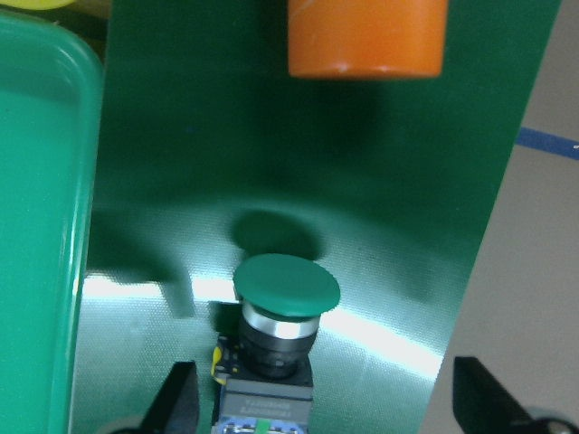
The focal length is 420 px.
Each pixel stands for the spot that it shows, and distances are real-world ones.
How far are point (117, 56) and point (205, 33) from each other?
29 millimetres

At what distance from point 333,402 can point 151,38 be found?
15.6 cm

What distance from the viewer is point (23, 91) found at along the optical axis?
0.197 metres

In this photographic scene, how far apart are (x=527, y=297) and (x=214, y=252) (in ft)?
0.687

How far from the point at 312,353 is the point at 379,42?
4.75 inches

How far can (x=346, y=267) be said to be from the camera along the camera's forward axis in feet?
0.535

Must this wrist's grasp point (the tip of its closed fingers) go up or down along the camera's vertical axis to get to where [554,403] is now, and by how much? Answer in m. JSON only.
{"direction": "down", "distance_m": 0.072}

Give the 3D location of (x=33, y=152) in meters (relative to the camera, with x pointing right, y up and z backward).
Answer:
(-0.126, 0.032, -0.205)

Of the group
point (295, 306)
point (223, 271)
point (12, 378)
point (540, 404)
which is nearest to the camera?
point (295, 306)

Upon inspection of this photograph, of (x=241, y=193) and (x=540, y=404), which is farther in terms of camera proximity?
(x=540, y=404)

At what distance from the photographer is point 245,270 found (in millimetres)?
144

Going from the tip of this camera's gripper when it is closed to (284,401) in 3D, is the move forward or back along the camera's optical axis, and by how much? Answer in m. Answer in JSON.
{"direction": "back", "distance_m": 0.018}

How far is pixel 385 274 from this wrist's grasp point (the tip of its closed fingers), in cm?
4.4

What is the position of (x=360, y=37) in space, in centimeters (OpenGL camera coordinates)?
(1.7, 4.4, -10.4)

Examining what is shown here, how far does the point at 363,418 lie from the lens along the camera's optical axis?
0.595ft

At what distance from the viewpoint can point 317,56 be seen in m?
0.110

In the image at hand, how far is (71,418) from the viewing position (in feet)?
0.554

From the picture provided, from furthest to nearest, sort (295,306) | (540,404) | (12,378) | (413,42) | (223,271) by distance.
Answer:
(540,404)
(12,378)
(223,271)
(295,306)
(413,42)

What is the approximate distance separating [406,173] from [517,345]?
0.605 ft

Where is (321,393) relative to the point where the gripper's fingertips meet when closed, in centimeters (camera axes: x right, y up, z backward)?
(0.1, -1.7, -1.7)

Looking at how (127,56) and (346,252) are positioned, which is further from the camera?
(346,252)

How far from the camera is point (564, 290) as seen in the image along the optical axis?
26.5 cm

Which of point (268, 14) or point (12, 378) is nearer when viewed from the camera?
point (268, 14)

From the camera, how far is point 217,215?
0.153 meters

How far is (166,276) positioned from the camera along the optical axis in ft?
0.513

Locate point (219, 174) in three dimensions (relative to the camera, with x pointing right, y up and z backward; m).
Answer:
(-0.025, 0.015, -0.149)

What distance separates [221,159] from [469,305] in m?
0.190
